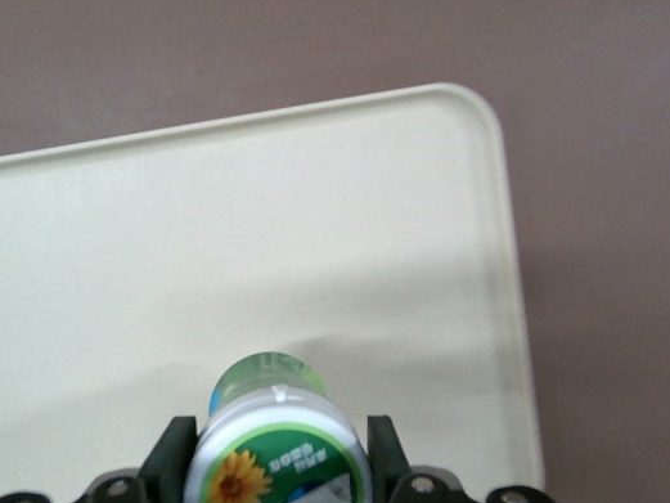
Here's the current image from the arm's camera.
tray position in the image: (89, 290)
